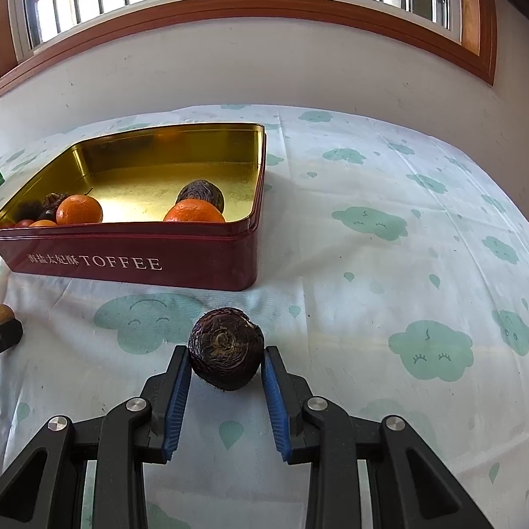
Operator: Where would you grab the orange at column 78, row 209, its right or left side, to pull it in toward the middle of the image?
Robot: right
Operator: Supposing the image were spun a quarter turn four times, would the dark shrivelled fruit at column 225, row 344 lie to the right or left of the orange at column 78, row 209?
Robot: right
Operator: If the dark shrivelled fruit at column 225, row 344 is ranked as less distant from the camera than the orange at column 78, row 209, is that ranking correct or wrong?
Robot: correct
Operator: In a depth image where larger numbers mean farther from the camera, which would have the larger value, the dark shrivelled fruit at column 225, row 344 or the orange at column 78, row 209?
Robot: the orange
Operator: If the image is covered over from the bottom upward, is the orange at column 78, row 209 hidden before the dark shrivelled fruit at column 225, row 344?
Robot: no
